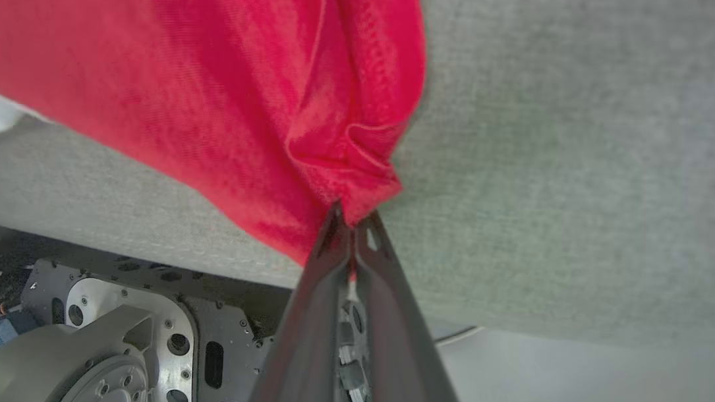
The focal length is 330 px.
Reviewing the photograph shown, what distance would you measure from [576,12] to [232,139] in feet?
0.311

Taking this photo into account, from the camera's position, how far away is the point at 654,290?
0.093 m

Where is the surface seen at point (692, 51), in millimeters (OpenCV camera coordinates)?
(79, -35, 73)

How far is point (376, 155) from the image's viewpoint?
89 mm

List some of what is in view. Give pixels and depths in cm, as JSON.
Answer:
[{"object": "garment", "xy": [350, 167], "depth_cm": 9.1}]

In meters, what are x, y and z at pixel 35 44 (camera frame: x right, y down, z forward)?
(-0.102, -0.049, 0.092)

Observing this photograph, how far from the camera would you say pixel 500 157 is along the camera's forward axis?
86 mm

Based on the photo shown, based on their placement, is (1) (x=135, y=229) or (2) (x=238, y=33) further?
(1) (x=135, y=229)

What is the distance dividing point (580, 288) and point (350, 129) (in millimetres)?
82

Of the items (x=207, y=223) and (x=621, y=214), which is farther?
(x=207, y=223)

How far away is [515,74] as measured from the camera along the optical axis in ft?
0.259

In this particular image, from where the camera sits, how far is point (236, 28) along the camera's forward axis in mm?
86

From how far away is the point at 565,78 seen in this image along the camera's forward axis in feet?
0.255

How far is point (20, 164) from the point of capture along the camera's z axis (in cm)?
12.1

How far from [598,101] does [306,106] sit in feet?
0.240

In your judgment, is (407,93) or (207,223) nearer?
(407,93)

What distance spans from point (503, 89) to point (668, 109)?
40mm

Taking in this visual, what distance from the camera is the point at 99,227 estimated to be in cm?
12.6
